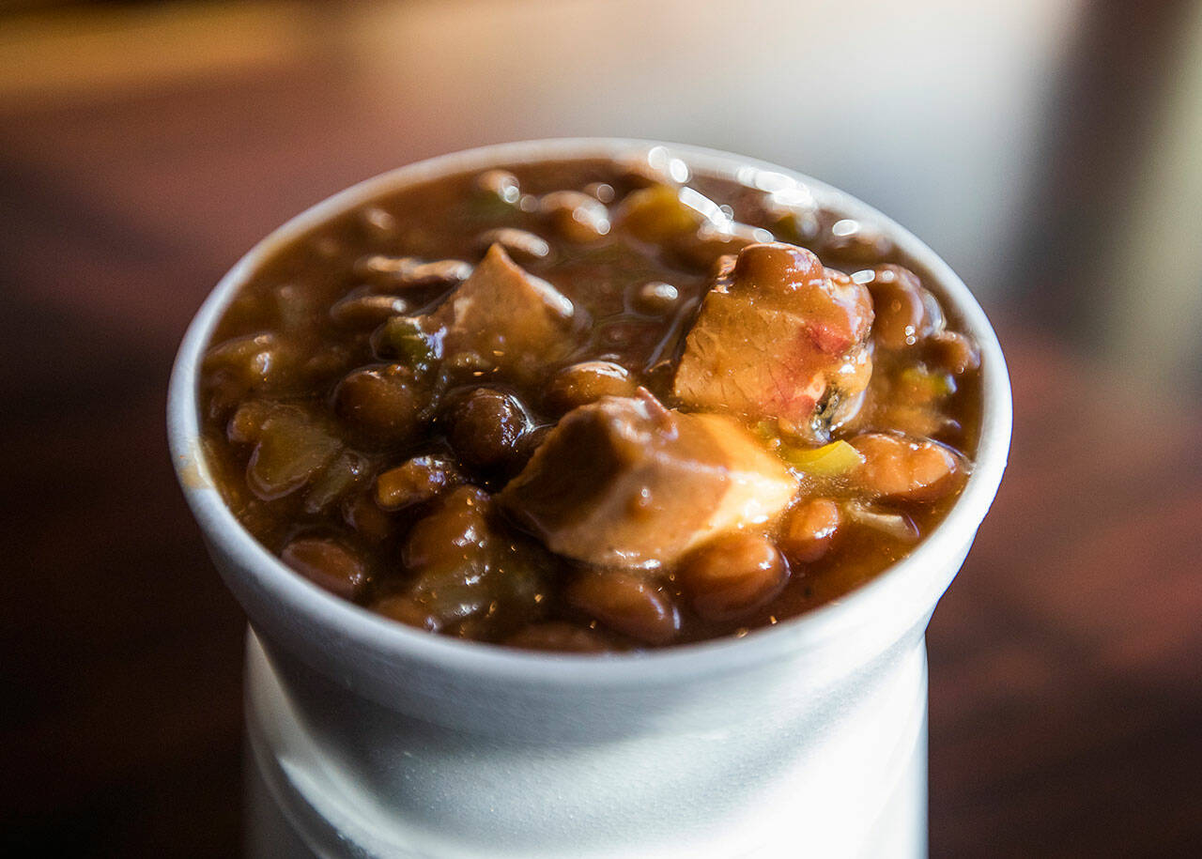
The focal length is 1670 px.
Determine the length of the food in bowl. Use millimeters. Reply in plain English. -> The estimate for the length of the food in bowl is 87 millimetres.
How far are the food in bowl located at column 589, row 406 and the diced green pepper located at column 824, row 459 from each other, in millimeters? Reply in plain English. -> The food in bowl located at column 589, row 406 and the diced green pepper located at column 824, row 459 are 27 millimetres apart.
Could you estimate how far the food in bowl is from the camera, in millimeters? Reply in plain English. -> The camera sees the food in bowl at a depth of 175 millimetres.
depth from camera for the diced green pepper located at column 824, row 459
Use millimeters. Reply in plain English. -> The diced green pepper located at column 824, row 459 appears at a camera distance of 183 millimetres.
